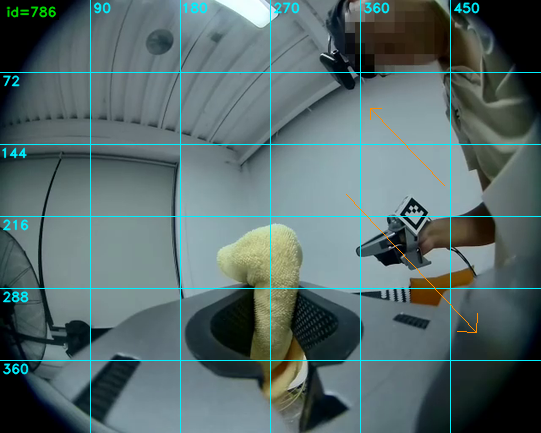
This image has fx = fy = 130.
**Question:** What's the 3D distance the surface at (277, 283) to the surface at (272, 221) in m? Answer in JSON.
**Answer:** {"result_m": 1.66}

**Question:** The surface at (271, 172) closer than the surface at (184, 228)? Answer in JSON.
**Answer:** {"result": false}

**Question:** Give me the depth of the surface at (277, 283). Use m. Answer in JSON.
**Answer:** {"result_m": 0.08}

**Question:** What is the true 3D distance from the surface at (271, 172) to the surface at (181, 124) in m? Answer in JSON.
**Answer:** {"result_m": 1.43}

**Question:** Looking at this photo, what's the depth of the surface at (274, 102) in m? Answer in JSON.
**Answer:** {"result_m": 1.30}

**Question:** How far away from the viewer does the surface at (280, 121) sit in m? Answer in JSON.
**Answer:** {"result_m": 1.42}

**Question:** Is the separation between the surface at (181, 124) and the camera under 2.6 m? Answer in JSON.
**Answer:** {"result": true}

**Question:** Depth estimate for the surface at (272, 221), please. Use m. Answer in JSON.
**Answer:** {"result_m": 1.74}

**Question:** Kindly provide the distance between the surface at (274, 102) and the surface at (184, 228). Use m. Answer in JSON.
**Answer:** {"result_m": 1.91}

